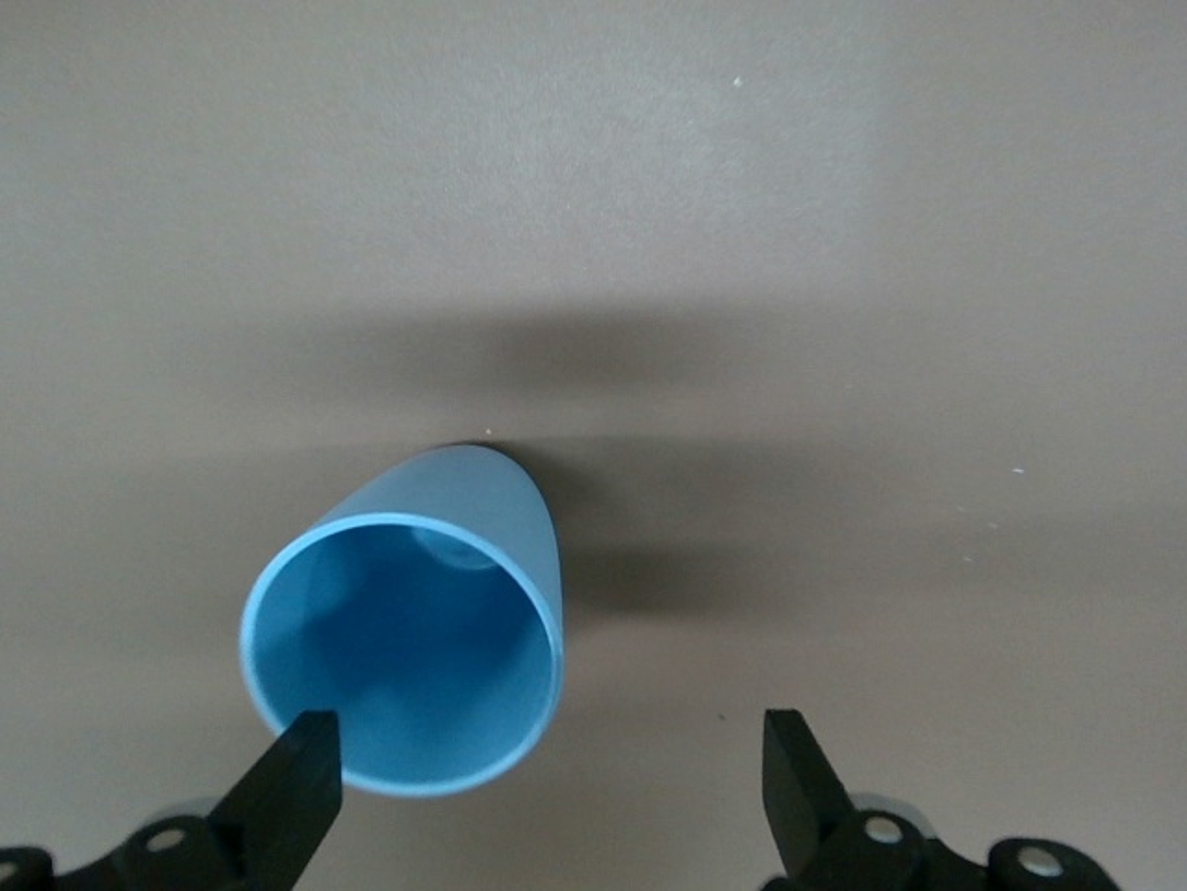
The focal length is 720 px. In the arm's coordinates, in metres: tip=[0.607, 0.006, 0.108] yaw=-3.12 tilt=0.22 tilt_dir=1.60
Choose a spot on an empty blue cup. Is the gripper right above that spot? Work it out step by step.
Empty blue cup: at (405, 650)
Going straight down, the gripper lands at: (557, 680)
Gap right in the picture ≈ -0.054 m
Gap up in the picture ≈ -0.023 m (measured in the arm's xy plane; from this camera angle, the point appears above the landing spot)
Picture right, in the arm's axes = (cos(yaw), sin(yaw)) = (cos(-3.12), sin(-3.12)) = (-1.000, -0.022)
Picture up, in the arm's axes = (-sin(yaw), cos(yaw)) = (0.022, -1.000)
Move = gap right × picture right + gap up × picture up = -0.054 × (-1.000, -0.022) + (-0.023) × (0.022, -1.000) = (0.053, 0.024) m
Target = tip + move = (0.607, 0.006) + (0.053, 0.024) = (0.660, 0.030) m
Length of the move = √(0.053² + 0.024²) = 0.058 m
Lined up (within 0.02 m)? 0.058 ≥ 0.02, so no
